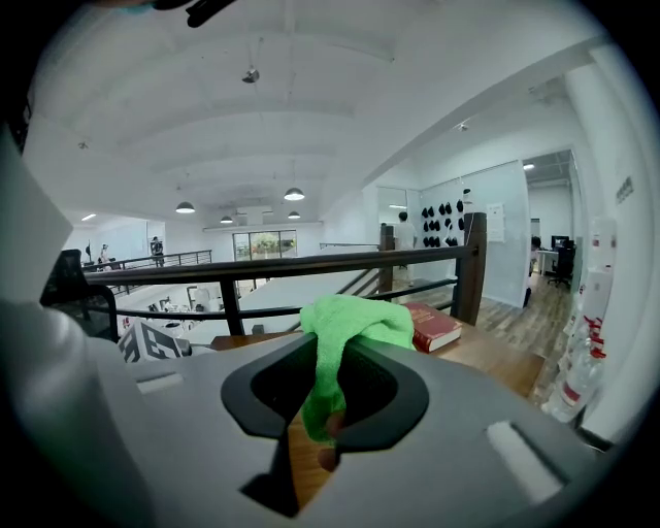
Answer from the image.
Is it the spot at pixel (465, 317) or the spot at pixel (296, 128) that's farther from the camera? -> The spot at pixel (296, 128).
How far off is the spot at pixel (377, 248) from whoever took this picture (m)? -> 2.41 m.
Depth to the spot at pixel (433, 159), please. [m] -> 2.81 m.
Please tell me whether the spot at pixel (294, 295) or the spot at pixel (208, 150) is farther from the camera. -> The spot at pixel (208, 150).
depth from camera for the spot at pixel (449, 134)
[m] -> 2.25 m.
